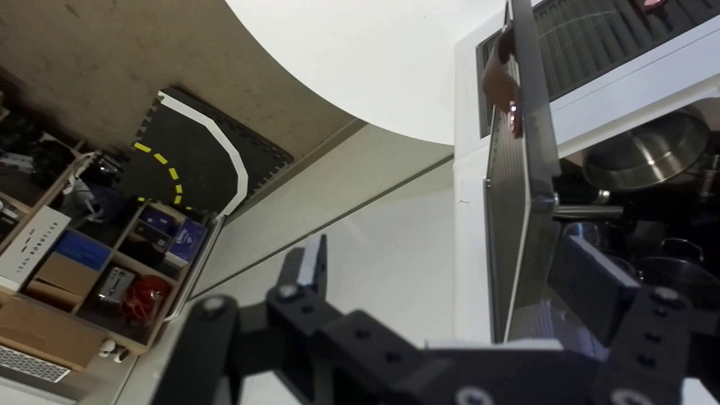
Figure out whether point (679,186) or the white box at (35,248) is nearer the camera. point (679,186)
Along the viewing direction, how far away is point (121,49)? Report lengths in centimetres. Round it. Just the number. 174
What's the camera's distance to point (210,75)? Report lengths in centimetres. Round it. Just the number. 176
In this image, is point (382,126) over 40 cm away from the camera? Yes.
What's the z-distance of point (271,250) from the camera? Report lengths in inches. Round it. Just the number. 69
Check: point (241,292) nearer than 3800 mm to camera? Yes.
